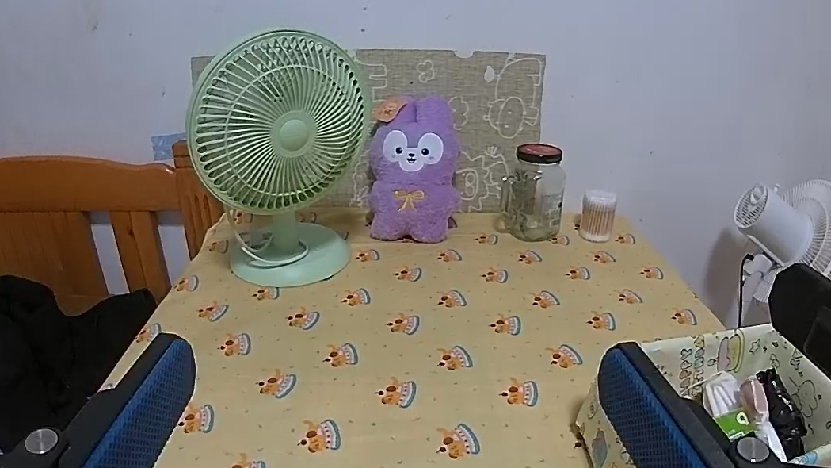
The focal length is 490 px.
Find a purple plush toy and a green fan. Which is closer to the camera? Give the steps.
Purple plush toy: at (417, 147), depth ≈ 73.2 cm
Green fan: at (280, 111), depth ≈ 51.3 cm
Compare the depths: 51.3 < 73.2
Closer: green fan
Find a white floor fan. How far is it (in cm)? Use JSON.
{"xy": [808, 221], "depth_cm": 67.4}
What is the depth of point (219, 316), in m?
0.549
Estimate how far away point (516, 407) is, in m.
0.412
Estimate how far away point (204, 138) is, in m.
0.491
